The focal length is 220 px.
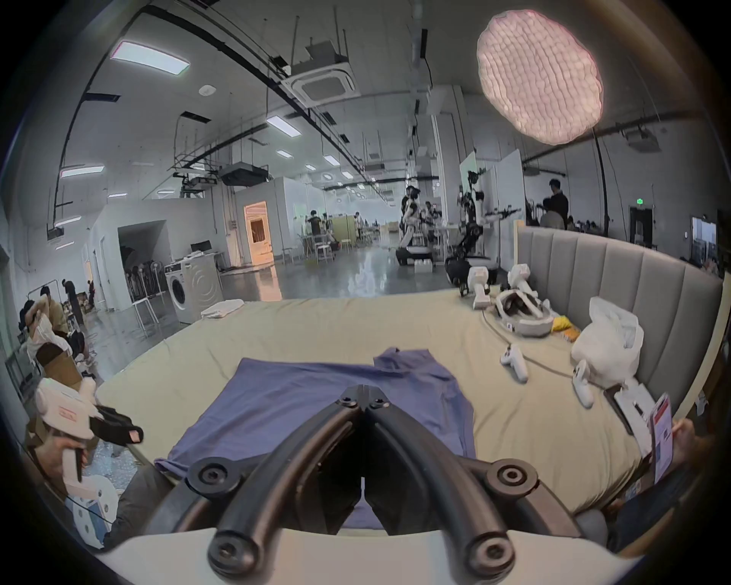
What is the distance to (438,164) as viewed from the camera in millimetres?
5281

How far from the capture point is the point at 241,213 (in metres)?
6.722

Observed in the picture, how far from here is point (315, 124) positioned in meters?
4.141

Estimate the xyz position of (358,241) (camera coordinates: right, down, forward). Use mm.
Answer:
(-256, -1699, 6974)

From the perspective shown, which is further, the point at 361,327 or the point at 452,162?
the point at 452,162

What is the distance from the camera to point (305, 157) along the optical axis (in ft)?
21.399

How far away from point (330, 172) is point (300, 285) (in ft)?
16.988

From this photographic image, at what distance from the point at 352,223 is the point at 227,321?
6.279 meters

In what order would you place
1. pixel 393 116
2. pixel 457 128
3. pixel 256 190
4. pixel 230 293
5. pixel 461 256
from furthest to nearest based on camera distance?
pixel 256 190, pixel 393 116, pixel 457 128, pixel 230 293, pixel 461 256

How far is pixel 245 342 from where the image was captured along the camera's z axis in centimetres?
81.1

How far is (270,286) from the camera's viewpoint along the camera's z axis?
13.328 ft

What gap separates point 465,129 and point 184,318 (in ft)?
25.204

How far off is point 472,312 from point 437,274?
2704mm

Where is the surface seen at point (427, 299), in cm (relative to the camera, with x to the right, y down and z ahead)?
(32.2, 3.2, 110.2)

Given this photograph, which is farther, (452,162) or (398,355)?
(452,162)

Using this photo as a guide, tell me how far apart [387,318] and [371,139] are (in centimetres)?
817.1

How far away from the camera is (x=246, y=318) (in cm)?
108.3

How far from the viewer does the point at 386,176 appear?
23.355 ft

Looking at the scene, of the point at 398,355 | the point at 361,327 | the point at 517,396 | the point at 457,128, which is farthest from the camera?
the point at 457,128

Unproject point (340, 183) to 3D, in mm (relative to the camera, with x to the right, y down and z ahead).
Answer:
(-895, -3951, 7110)

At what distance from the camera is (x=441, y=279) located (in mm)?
3095

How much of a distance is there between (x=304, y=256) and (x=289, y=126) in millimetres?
4111

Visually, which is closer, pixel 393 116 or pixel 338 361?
pixel 338 361
